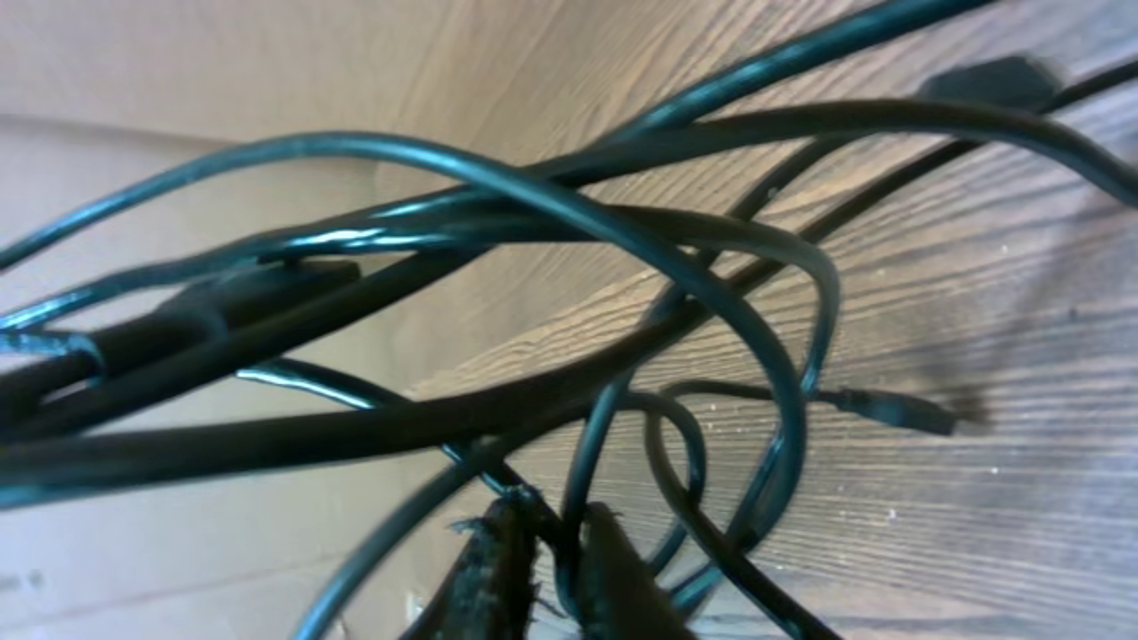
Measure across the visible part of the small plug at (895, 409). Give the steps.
Real size ≈ 5.2 cm
Edges: (818, 395), (957, 421)
Apparent size = √((957 − 818)² + (421 − 395)²) = 141 px
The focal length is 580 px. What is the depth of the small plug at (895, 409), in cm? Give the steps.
Depth = focal length × real size ÷ apparent size = 580 × 5.2 ÷ 141 = 21.4 cm
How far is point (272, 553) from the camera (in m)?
0.788
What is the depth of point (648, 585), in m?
0.064
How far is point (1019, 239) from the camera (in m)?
0.180
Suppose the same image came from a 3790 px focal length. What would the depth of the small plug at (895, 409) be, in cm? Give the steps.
Depth = focal length × real size ÷ apparent size = 3790 × 5.2 ÷ 141 = 139.8 cm
